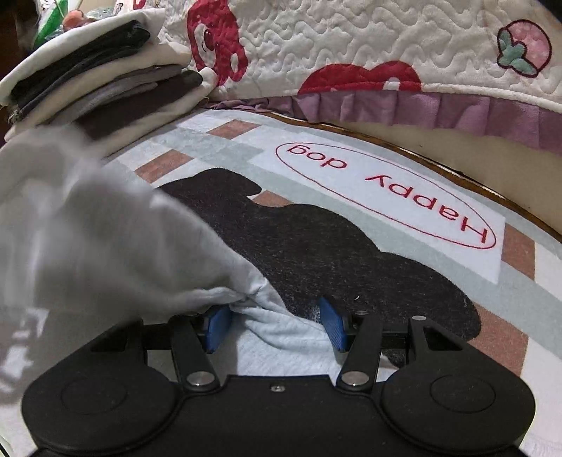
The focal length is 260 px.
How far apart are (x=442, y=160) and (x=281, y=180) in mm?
201

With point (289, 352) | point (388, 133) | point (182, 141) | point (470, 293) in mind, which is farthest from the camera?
point (182, 141)

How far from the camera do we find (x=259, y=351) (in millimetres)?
125

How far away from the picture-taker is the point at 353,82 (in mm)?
280

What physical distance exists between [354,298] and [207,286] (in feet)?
0.32

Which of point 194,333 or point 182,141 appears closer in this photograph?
point 194,333

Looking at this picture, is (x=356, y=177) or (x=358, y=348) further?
(x=356, y=177)

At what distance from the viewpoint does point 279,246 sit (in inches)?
7.77

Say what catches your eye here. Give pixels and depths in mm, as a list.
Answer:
- mat (386, 197): 231 mm
- quilted bedspread (351, 42): 243 mm

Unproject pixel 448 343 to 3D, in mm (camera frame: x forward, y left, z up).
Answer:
(68, -57, -33)

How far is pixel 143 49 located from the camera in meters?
0.31

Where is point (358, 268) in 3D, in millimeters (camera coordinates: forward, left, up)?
(178, -58, -17)

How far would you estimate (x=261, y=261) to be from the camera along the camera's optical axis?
188mm

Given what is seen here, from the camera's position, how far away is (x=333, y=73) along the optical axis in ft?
0.95

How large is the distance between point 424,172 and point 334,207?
13.4cm

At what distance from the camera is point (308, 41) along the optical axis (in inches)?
11.01

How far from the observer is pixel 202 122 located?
0.42m

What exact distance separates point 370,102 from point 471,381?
0.33m
